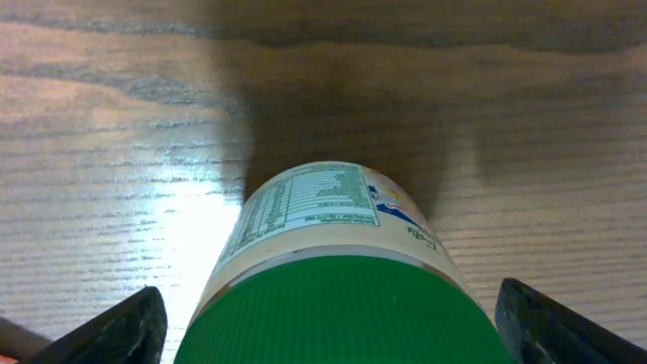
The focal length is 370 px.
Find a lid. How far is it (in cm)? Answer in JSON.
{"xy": [347, 319], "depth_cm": 5.8}
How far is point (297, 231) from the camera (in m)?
0.080
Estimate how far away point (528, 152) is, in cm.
12.3
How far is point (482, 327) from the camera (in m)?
0.067
